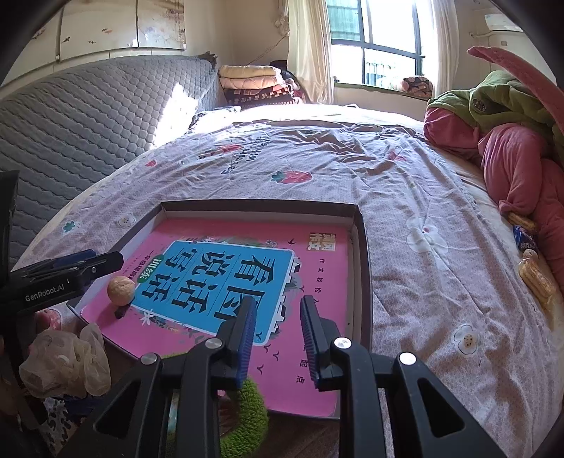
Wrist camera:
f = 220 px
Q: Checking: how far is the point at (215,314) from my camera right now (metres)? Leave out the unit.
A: 0.179
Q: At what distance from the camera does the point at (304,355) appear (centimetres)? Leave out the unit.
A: 14.3
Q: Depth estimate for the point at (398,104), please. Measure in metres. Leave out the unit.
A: 1.932
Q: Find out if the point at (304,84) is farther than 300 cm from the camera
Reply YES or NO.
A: NO
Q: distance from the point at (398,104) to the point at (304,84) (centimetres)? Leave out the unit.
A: 119.5
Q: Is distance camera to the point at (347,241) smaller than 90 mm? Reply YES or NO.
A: NO
